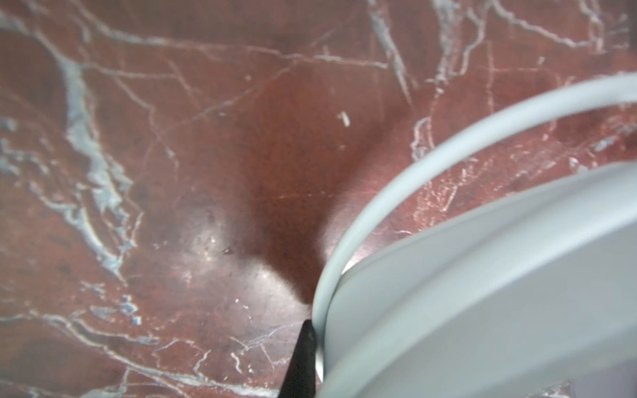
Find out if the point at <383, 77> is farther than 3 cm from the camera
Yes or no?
Yes.
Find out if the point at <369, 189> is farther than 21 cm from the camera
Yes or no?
No.
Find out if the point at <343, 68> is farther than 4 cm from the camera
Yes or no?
Yes.
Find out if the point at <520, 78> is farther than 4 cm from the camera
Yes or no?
Yes.
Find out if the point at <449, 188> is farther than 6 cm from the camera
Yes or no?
Yes.
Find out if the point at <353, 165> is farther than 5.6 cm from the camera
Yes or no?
Yes.
